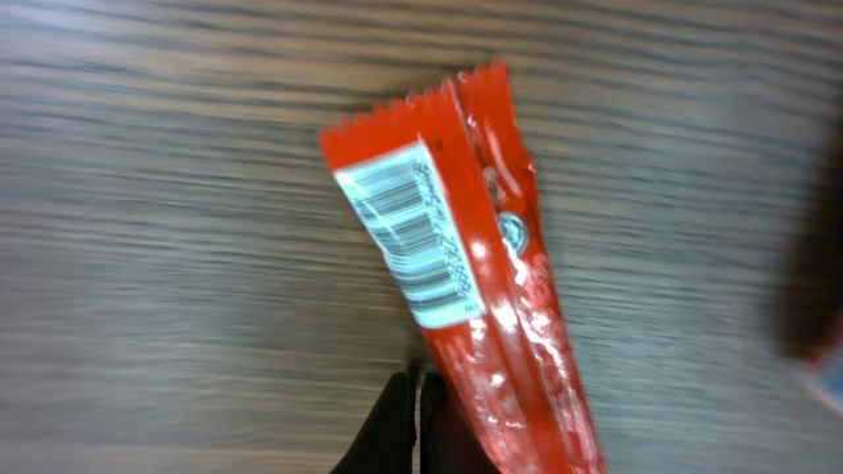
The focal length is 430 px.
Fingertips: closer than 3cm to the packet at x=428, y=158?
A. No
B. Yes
A

